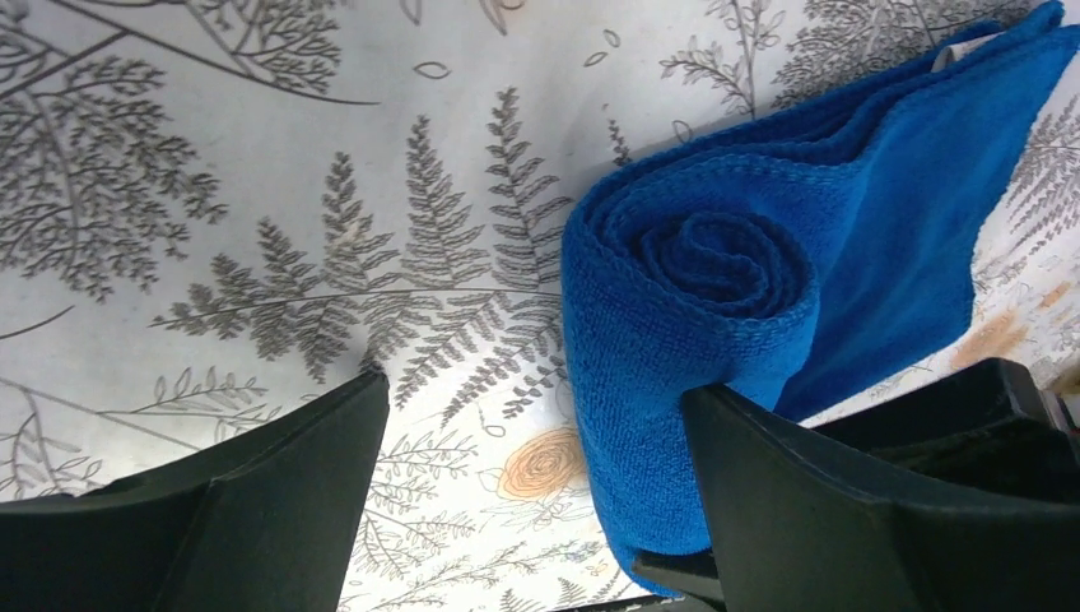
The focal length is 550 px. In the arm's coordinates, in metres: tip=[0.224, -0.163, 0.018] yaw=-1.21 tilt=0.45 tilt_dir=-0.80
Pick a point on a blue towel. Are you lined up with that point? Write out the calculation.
Blue towel: pixel (767, 249)
Where the gripper would land: (509, 342)
Gap right in the picture ≈ 0.060 m
Gap up in the picture ≈ 0.035 m
Picture right, in the arm's axes = (cos(yaw), sin(yaw)) = (cos(-1.21), sin(-1.21)) = (0.353, -0.936)
Picture up, in the arm's axes = (-sin(yaw), cos(yaw)) = (0.936, 0.353)
Move = gap right × picture right + gap up × picture up = 0.060 × (0.353, -0.936) + 0.035 × (0.936, 0.353) = (0.054, -0.044) m
Target = tip + move = (0.224, -0.163) + (0.054, -0.044) = (0.278, -0.207) m
Length of the move = √(0.054² + (-0.044)²) = 0.070 m
Lined up (within 0.02 m)? 0.070 ≥ 0.02, so no
